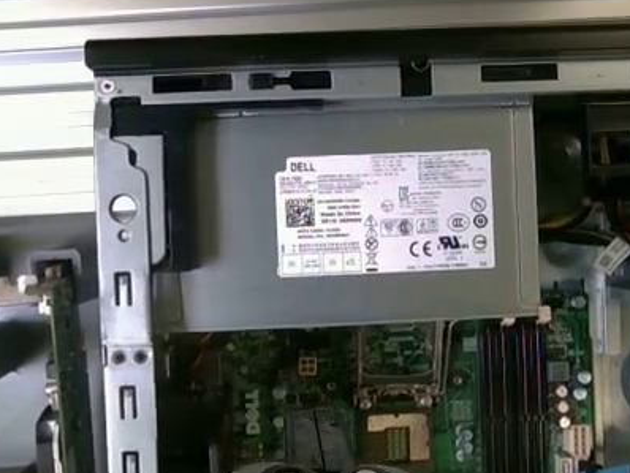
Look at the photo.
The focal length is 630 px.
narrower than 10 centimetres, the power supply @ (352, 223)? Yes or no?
Yes.
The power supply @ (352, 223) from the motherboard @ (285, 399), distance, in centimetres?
Somewhere around 17.5 centimetres.
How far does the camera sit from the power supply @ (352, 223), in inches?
Close to 8.8 inches.
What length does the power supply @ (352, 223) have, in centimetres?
About 12.2 centimetres.
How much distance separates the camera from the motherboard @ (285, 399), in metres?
Close to 0.366 metres.
